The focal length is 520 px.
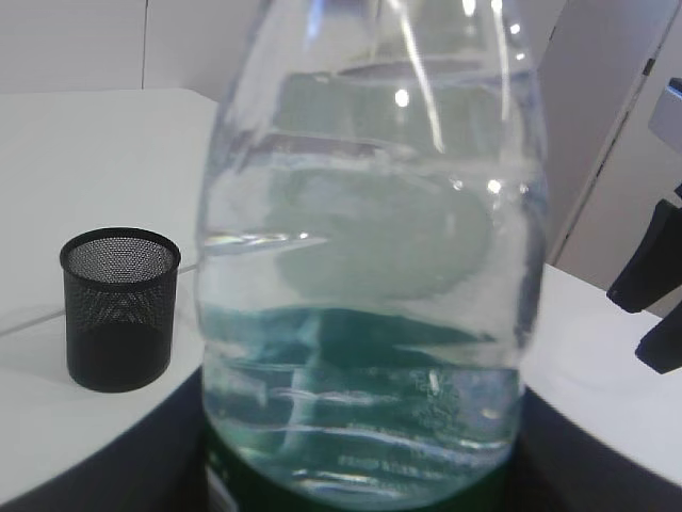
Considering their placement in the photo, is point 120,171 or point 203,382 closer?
point 203,382

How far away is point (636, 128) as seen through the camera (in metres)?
1.536

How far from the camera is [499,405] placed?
0.297 ft

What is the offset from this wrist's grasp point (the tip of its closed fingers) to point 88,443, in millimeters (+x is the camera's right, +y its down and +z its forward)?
(-178, 111, 247)

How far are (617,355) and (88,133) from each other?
2.683 ft

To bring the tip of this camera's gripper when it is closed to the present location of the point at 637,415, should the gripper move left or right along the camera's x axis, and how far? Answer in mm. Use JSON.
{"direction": "right", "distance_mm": 288}

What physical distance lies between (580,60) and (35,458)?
177.1 cm

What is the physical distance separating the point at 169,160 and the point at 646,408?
0.710m

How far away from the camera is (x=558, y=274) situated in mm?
759

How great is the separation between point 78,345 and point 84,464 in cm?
36.4

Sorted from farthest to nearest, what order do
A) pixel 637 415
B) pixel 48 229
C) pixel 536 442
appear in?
pixel 48 229 > pixel 637 415 > pixel 536 442

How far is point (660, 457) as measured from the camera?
474 millimetres

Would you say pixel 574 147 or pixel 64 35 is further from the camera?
pixel 574 147

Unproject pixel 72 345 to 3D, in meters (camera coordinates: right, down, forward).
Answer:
(-0.203, 0.081, 0.399)

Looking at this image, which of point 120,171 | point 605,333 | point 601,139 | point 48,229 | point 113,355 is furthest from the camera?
point 601,139

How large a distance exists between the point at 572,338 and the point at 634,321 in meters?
0.128

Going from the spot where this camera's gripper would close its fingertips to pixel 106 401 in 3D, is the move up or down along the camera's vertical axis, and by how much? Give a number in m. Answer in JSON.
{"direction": "down", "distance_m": 0.092}

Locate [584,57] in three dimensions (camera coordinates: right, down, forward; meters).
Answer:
(0.759, -0.566, 1.655)

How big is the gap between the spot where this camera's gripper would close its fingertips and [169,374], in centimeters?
35.9

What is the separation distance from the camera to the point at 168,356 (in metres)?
0.442

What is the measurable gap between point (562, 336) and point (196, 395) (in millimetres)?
601

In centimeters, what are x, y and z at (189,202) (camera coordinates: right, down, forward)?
(-20.8, -4.9, 71.5)

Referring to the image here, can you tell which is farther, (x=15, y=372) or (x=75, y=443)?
(x=15, y=372)

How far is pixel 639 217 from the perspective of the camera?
155.7cm

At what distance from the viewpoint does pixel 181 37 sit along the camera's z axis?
3.742ft

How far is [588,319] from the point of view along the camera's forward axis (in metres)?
0.663

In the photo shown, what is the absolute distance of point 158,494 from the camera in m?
0.064
